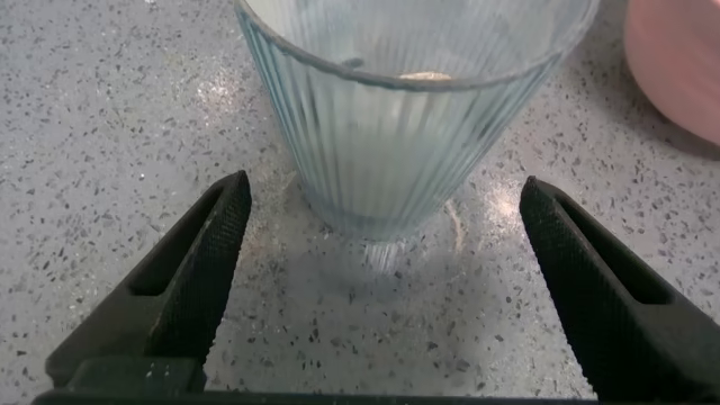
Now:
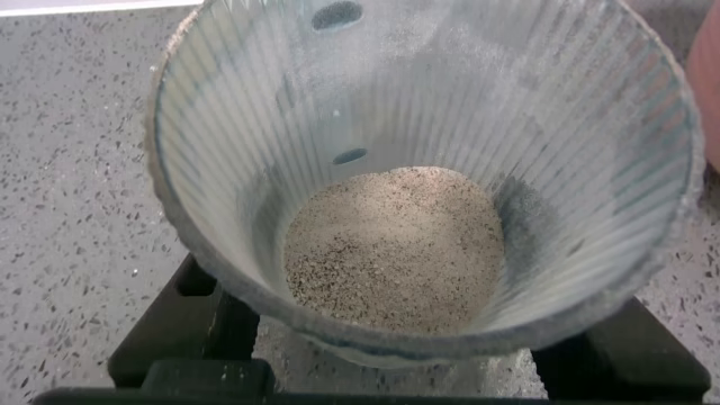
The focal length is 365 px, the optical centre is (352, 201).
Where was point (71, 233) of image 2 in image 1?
[78, 143]
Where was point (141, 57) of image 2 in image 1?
out of view
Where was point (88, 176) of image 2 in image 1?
[90, 94]
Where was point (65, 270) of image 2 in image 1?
[75, 175]
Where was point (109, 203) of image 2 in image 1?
[113, 118]
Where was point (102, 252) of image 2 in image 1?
[110, 160]
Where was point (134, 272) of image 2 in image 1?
[141, 177]
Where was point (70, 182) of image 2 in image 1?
[73, 100]
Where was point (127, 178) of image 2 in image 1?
[129, 97]
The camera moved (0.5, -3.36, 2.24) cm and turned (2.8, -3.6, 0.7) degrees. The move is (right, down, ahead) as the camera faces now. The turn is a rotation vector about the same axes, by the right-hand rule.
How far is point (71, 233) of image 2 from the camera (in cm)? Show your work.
Same point in image 1: (78, 143)
Lens distortion: small
With the camera's turn undone = (78, 143) rotated by (-2.8, 3.6, -0.7) degrees = (113, 166)
Disparity in y = 166 - 233 = -67 px
Pixels from centre = 166 - 201 = -35 px
Depth = (focal length * move down - pixels from centre * move ahead) / disparity = (365 * (-3.36) - (-35) * 2.24) / (-67) = (-1226.4 - (-78.4)) / (-67) = -1148 / (-67) = 17.1 cm
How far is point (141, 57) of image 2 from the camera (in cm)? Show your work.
Same point in image 1: out of view, so can't triangulate
Estimated depth ~ 22.5 cm
